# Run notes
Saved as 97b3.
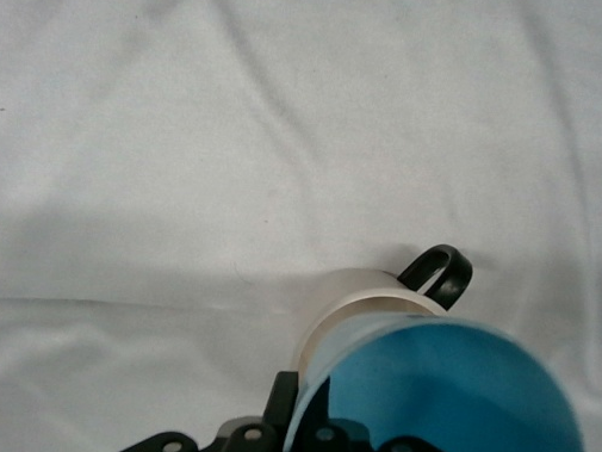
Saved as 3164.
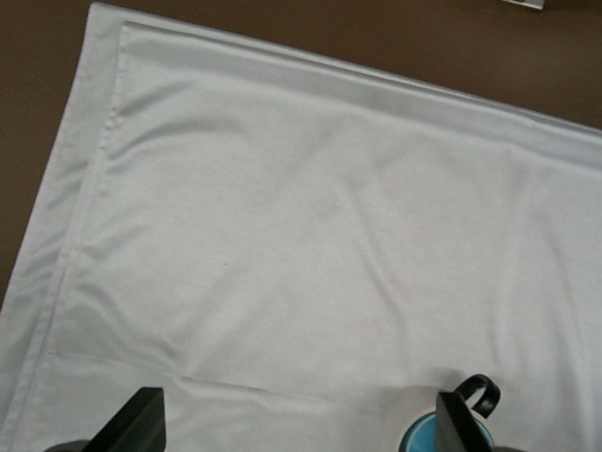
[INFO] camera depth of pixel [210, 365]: 47.9 cm
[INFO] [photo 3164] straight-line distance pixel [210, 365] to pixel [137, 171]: 21.9 cm
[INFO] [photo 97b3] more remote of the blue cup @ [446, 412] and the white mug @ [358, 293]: the white mug
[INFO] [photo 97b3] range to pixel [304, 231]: 31.1 cm
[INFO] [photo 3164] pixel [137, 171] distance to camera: 50.5 cm
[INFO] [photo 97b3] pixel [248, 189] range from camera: 30.9 cm
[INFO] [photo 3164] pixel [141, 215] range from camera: 50.0 cm
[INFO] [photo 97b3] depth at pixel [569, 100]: 30.4 cm
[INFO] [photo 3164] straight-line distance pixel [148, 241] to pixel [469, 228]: 34.0 cm
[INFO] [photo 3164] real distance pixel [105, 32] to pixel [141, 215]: 20.6 cm
